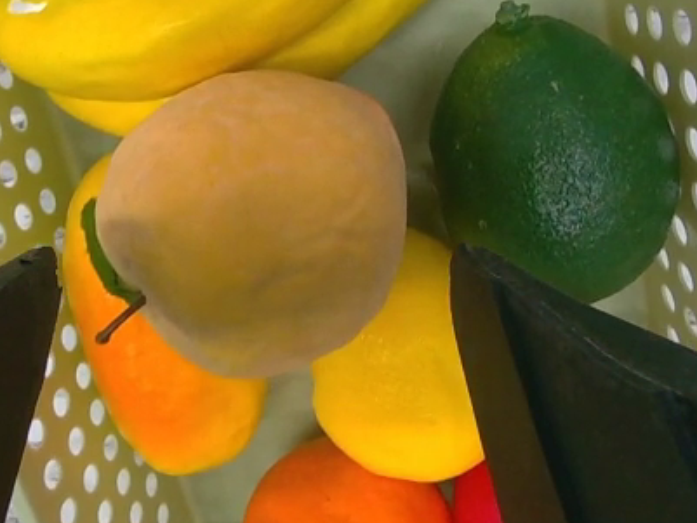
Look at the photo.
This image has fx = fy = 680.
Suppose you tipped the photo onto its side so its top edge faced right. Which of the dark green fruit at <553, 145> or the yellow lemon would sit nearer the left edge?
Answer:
the yellow lemon
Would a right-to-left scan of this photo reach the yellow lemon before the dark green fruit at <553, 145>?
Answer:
no
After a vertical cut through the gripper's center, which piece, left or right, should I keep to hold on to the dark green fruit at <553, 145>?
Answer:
right
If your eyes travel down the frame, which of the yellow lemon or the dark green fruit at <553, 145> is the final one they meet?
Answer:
the yellow lemon
